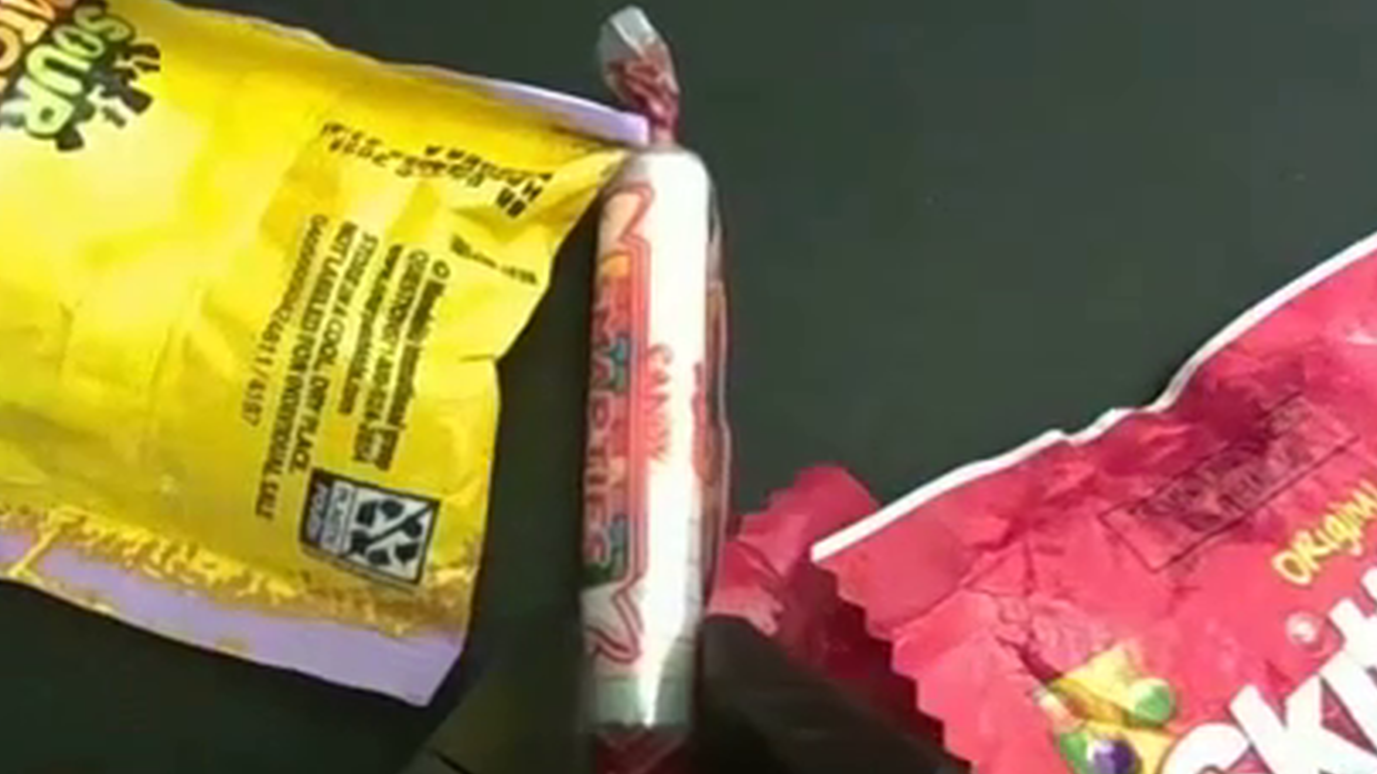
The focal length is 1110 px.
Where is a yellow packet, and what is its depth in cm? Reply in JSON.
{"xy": [189, 322], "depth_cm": 10.5}
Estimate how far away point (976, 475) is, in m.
0.109
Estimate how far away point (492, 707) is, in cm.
8.5
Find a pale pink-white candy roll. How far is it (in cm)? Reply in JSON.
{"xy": [639, 339], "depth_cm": 11.0}
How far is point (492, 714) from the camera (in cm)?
8.4
